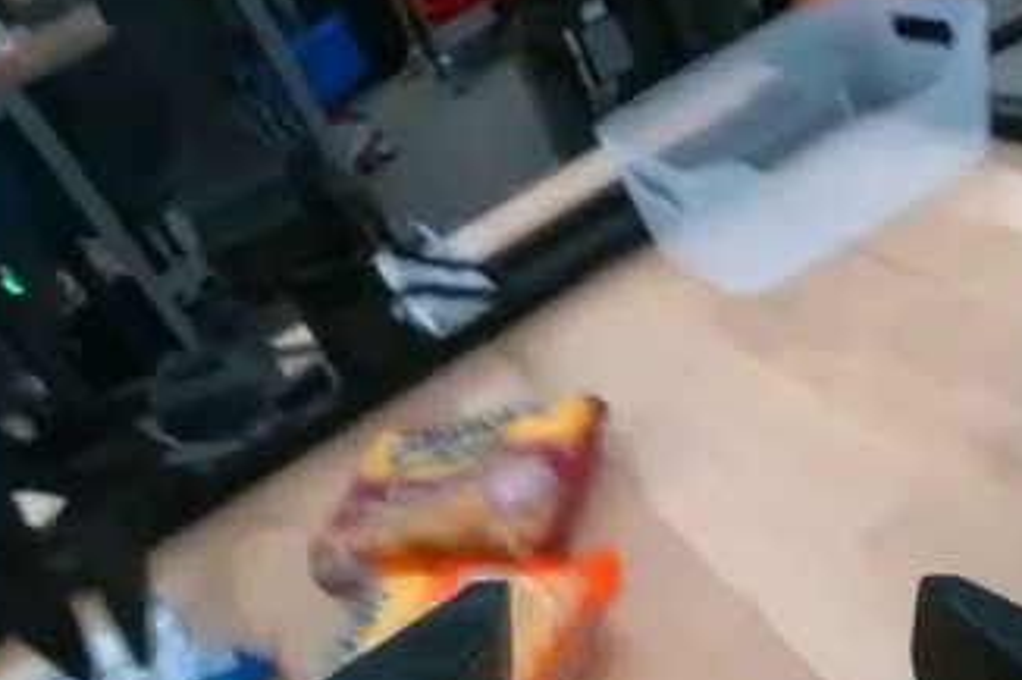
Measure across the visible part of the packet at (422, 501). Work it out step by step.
Real size ≈ 13.0 cm
Endpoints: (326, 521), (593, 467)
Apparent size = √((593 - 326)² + (521 - 467)²) = 272 px
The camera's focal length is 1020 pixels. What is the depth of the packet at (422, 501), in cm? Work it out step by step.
Distance = focal length · real size / apparent size = 1020 · 13.0 / 272 = 48.8 cm
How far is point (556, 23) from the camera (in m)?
2.636
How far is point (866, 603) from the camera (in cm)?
36.2
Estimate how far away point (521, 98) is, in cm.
370.8
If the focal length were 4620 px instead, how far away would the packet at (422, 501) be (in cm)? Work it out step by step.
Distance = focal length · real size / apparent size = 4620 · 13.0 / 272 = 220.8 cm
